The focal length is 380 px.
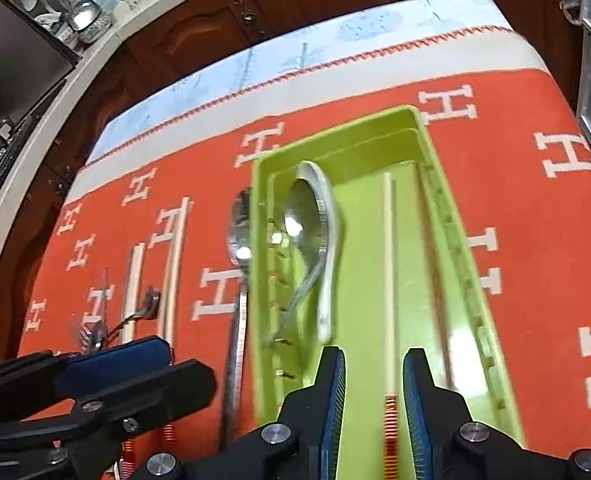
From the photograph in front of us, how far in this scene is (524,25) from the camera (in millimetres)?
667

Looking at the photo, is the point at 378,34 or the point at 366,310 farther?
the point at 378,34

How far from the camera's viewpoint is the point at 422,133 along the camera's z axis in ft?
0.712

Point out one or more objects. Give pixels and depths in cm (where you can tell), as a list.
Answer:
- white soup spoon (318, 214): 24.7 cm
- steel spoon (240, 240): 27.7 cm
- lime green utensil tray (466, 240)

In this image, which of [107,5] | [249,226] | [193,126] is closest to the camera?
[249,226]

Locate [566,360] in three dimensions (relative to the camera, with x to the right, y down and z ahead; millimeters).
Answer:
(139, 62, 152)

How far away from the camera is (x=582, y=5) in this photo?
0.530 metres

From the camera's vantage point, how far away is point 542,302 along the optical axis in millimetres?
174

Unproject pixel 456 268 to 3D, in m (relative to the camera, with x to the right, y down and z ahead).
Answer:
(0.092, 0.016, 0.203)

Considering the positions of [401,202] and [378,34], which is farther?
[378,34]

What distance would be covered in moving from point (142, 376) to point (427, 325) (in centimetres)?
15.0

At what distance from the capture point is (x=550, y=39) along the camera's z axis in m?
0.675

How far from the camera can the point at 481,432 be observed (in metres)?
0.071

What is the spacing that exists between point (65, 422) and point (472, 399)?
18.0 cm

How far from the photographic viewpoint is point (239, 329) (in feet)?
0.841

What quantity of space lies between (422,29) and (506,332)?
1.139ft

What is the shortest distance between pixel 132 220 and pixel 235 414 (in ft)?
0.858

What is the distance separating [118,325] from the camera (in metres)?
0.316
